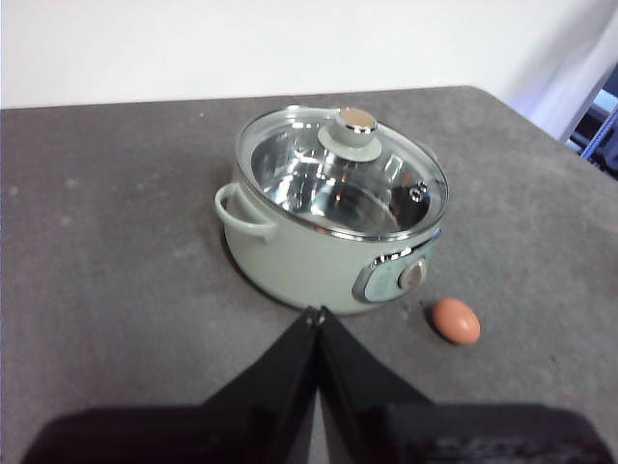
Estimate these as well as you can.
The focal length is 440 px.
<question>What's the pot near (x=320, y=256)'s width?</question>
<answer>21.1 cm</answer>
